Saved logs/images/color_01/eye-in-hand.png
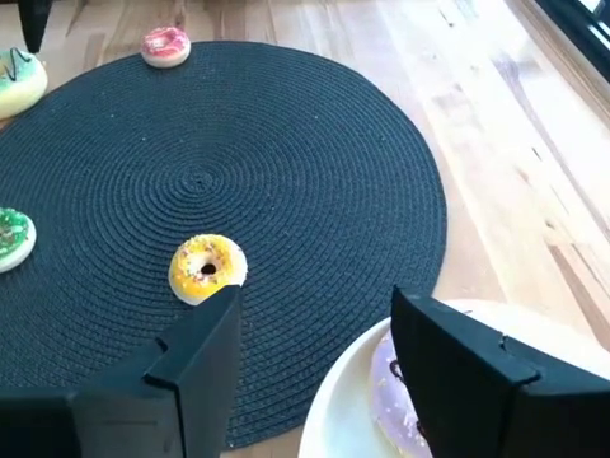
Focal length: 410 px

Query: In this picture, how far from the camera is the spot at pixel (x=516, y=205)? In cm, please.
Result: 31.4 centimeters.
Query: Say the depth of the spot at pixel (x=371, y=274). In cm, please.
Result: 27.4 centimeters.
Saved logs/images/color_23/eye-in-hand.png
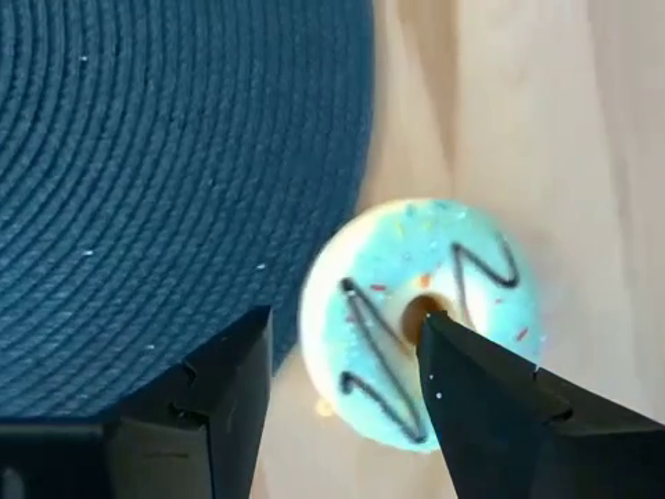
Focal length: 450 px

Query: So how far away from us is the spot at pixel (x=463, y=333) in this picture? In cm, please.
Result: 9.2 centimeters.
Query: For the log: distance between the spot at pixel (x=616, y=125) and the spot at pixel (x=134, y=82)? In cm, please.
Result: 20.2 centimeters.
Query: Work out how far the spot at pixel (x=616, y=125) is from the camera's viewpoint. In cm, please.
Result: 20.3 centimeters.
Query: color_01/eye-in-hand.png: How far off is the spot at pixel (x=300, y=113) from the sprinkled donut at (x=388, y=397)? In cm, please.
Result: 24.8 centimeters.
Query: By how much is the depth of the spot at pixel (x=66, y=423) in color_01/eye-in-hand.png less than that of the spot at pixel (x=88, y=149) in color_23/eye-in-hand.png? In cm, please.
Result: 11.7 centimeters.
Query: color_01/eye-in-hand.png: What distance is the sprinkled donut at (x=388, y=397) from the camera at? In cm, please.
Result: 21.4 centimeters.
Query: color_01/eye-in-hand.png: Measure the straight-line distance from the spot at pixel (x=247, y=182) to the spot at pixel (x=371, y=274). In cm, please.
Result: 11.9 centimeters.
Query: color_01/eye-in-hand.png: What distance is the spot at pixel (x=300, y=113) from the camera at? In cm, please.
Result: 36.8 centimeters.
